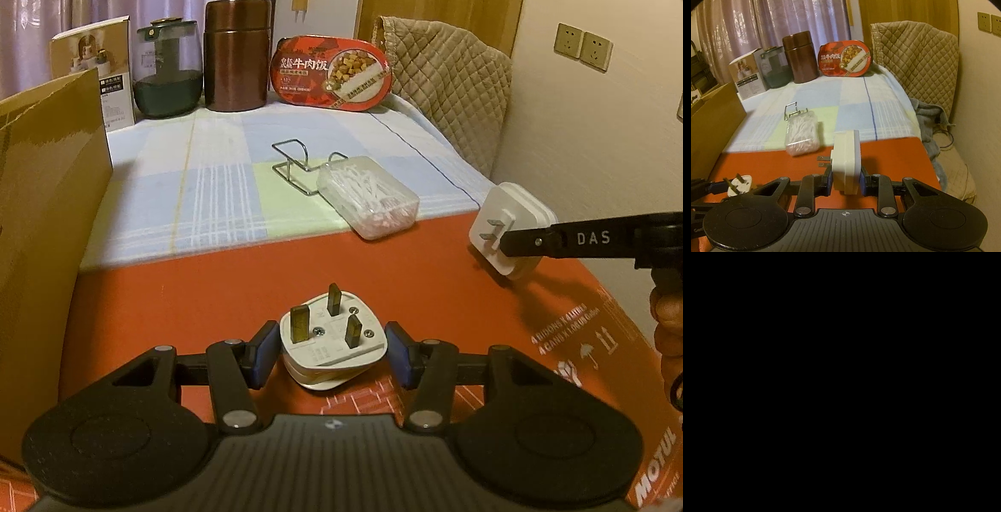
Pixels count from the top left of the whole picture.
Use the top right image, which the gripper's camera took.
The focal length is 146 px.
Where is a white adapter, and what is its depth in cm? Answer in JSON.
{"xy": [847, 161], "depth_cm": 12.2}
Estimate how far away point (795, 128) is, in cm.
26.2
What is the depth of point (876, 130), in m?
0.263
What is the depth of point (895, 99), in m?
0.336
